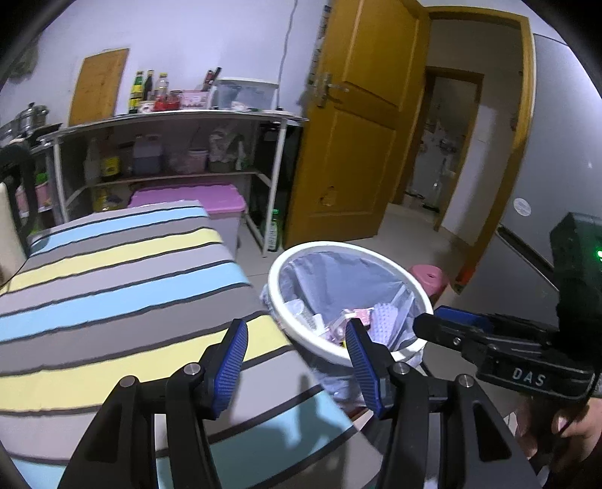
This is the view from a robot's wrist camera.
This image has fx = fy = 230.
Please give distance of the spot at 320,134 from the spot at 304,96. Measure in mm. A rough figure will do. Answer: 459 millimeters
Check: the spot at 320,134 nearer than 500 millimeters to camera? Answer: no
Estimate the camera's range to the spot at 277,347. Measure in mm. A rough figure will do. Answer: 207 millimeters
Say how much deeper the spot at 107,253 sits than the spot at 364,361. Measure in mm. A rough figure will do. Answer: 164 millimeters
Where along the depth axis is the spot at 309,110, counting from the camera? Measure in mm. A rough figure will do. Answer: 859 millimeters
